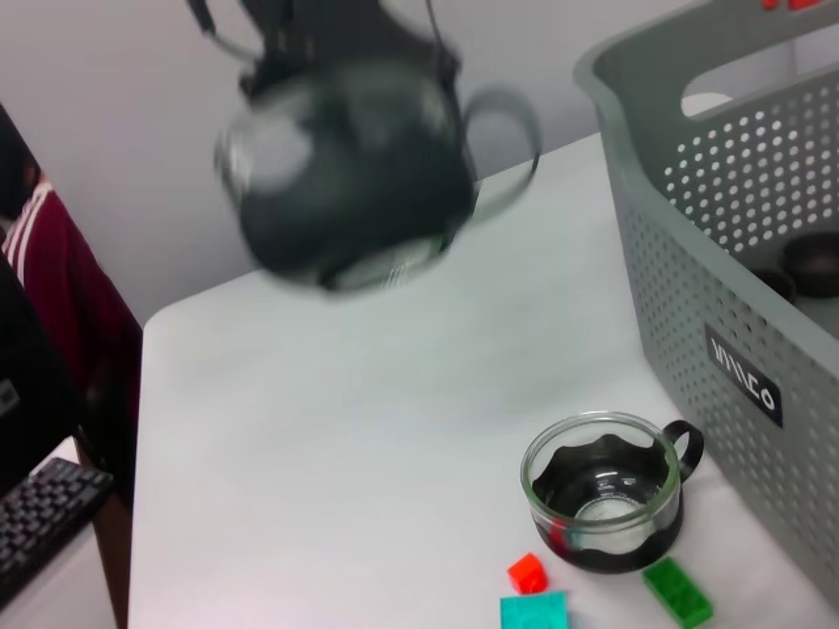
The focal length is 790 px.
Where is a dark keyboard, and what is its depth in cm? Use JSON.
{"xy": [45, 511], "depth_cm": 83.5}
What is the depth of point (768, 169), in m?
0.49
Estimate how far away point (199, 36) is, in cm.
69.6
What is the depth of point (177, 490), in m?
0.53
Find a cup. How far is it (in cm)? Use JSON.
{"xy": [604, 475], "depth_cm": 42.3}
